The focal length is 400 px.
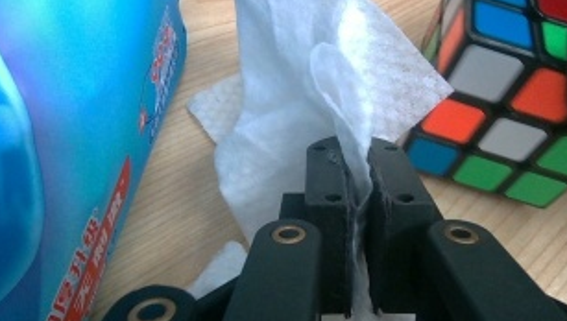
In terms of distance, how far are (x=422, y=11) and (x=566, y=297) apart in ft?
0.452

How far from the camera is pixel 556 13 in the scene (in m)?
0.104

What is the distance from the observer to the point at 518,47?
9.4cm

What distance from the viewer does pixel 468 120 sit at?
11.6cm

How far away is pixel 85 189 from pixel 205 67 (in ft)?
0.287

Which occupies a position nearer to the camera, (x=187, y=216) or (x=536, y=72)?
(x=536, y=72)

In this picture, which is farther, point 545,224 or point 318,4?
point 545,224

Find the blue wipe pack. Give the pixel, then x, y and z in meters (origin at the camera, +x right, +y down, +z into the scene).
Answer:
(23,122), at (-0.043, -0.006, 0.069)

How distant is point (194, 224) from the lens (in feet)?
0.416

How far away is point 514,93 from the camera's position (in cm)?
10.3

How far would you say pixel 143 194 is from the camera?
12.9cm

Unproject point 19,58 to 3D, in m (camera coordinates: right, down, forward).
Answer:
(-0.045, -0.017, 0.071)

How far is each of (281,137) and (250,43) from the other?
0.029 m

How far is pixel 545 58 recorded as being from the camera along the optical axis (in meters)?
0.093

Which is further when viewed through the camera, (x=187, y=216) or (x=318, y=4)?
(x=187, y=216)

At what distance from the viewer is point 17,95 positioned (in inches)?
2.73

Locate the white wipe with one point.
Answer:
[311,93]

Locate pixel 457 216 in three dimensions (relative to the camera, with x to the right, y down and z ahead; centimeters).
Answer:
(6.2, 2.0, 13.9)

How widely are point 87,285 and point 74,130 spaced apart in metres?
0.035
